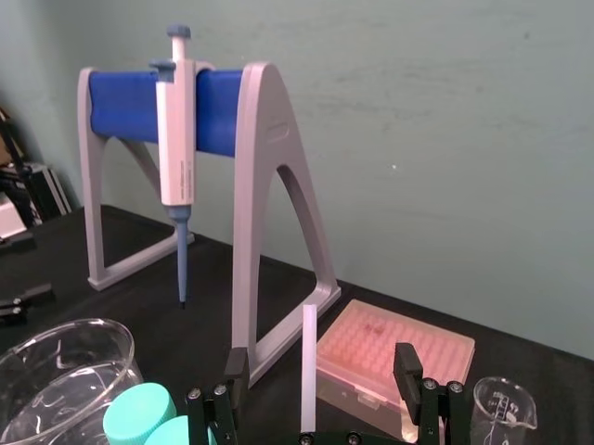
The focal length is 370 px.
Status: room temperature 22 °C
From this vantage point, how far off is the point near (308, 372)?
177mm
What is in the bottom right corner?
It is a small clear beaker with white markings.
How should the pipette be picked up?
Grip it gently by its white body and keep the narrow tip from touching anything.
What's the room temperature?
22 °C
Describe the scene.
A pipette hangs on a blue and grey stand on a black tabletop against a plain pale wall. Around it are a pink-lidded box, clear glassware and some turquoise caps. Dark gripper fingers reach in from the bottom edge.
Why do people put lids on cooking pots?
A lid traps heat and steam, so food cooks faster.
